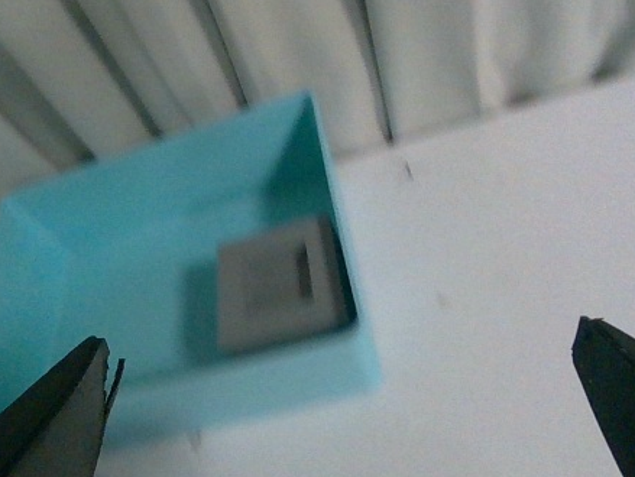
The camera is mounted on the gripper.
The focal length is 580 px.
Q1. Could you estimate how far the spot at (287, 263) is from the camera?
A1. 41.2 centimeters.

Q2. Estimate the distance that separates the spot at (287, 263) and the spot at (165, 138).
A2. 18.8 centimeters.

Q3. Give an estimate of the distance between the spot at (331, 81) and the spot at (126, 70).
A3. 16.9 centimeters.

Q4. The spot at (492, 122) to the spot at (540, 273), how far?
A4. 16.6 centimeters.

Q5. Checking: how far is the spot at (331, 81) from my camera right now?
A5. 48.4 centimeters.

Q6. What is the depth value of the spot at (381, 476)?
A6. 39.4 centimeters.

